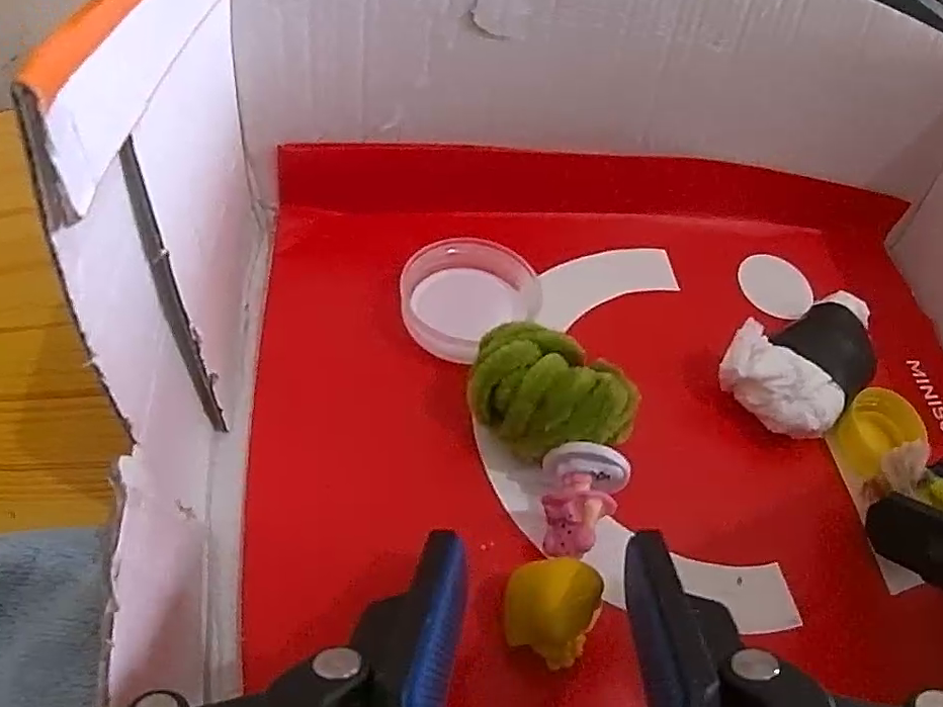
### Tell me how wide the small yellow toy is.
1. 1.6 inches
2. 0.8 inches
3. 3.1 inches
2

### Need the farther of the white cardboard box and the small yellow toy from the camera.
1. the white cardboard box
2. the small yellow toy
1

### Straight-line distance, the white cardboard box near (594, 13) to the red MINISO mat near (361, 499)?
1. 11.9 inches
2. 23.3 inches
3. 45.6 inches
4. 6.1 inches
4

